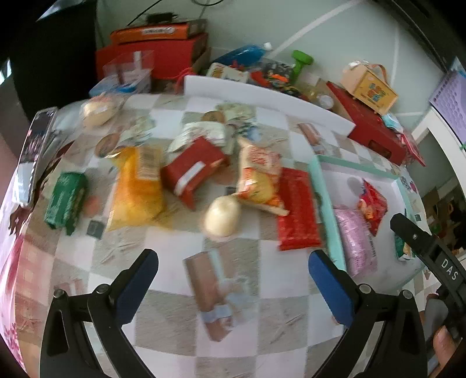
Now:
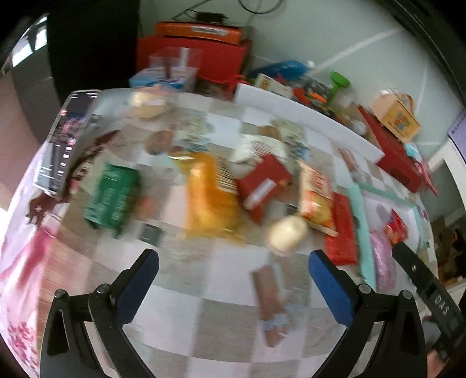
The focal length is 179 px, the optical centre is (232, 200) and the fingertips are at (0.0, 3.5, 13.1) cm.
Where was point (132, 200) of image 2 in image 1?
[81, 200]
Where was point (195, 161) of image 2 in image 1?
[123, 156]
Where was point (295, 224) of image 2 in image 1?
[223, 204]
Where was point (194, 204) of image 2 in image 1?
[120, 196]
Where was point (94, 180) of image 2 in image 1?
[51, 187]
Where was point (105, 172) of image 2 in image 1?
[59, 179]
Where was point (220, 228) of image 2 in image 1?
[145, 217]
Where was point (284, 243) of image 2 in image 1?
[215, 227]
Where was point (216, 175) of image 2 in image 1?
[137, 165]
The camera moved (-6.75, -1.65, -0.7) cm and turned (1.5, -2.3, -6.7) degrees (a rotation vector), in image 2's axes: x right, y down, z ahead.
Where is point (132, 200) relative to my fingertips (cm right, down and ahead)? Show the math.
Same point in image 1: (81, 200)
Lens distortion: too large to triangulate
Estimated depth: about 17.7 cm
Right of the camera: about -11.1 cm
Down from the camera: about 0.1 cm
Offset = (right, down, depth) - fingertips = (-11.1, 0.1, 17.7) - (0.0, 3.5, 13.1) = (-11.1, -3.4, 4.6) cm
If I closed now, would that point be between the fingertips? no
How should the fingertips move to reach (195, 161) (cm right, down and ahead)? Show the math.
Same point in image 1: (123, 156)
Lens distortion: too large to triangulate
Estimated depth: about 17.0 cm
Right of the camera = (x - centre x) * depth / focal length = (195 - 232) * 17.0 / 179 = -3.5 cm
Down from the camera = (y - centre y) * depth / focal length = (161 - 200) * 17.0 / 179 = -3.7 cm
Offset = (right, down, depth) - fingertips = (-3.5, -3.7, 17.0) - (0.0, 3.5, 13.1) = (-3.5, -7.2, 3.9) cm
If I closed now, would that point be between the fingertips? no
